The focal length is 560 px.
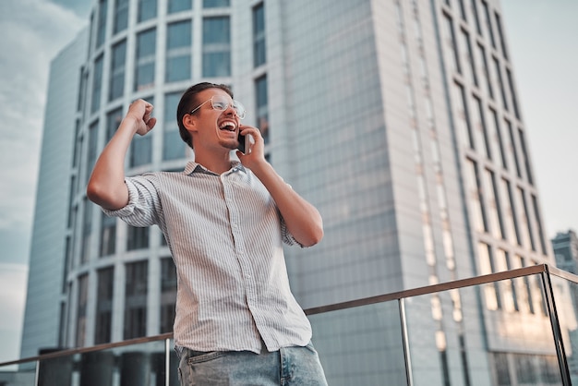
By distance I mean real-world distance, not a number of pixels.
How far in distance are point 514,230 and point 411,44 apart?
10.2m

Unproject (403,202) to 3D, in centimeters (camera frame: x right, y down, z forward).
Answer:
(404, 34, 2002)

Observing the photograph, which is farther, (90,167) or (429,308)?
(90,167)

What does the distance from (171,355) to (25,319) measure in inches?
1608

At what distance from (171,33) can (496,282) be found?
26009mm

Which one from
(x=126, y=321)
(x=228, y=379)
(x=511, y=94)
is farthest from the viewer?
(x=511, y=94)

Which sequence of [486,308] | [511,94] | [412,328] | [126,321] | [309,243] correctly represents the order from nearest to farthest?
[309,243] → [412,328] → [486,308] → [126,321] → [511,94]

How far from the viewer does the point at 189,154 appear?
79.2 feet

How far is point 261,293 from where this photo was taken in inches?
57.3

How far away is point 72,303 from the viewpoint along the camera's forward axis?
26516 mm

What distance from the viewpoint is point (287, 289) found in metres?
1.57

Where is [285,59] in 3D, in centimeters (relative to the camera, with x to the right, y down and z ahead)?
(-14, -582, 2462)

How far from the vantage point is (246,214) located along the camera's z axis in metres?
1.61

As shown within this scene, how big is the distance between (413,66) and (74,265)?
18.1m

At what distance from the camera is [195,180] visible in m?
1.67

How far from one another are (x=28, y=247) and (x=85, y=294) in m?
17.7

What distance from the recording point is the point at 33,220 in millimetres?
39750

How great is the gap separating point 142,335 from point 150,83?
11.3 m

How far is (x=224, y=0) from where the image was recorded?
88.4 ft

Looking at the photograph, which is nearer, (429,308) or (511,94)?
(429,308)

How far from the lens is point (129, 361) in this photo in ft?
14.5

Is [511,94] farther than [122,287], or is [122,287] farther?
[511,94]

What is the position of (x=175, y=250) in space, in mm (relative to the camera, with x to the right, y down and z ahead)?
(-314, 160, 1566)
